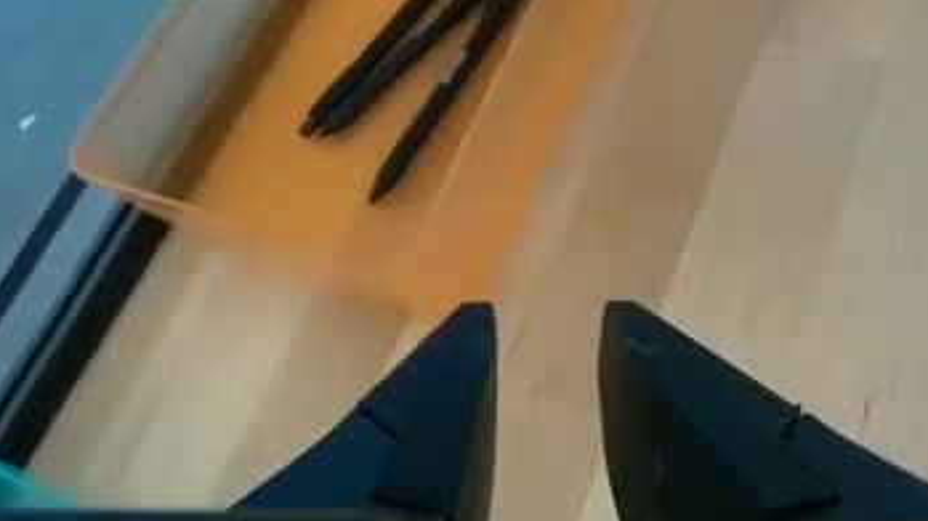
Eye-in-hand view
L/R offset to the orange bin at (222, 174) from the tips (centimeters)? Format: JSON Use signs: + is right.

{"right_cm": -13.2}

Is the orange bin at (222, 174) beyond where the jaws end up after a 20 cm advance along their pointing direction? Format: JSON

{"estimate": true}

